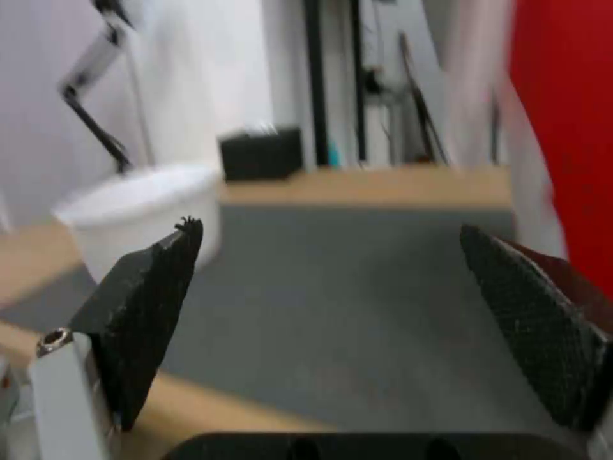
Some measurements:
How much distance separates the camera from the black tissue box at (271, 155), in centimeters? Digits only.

79.8

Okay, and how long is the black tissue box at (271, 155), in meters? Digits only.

0.217

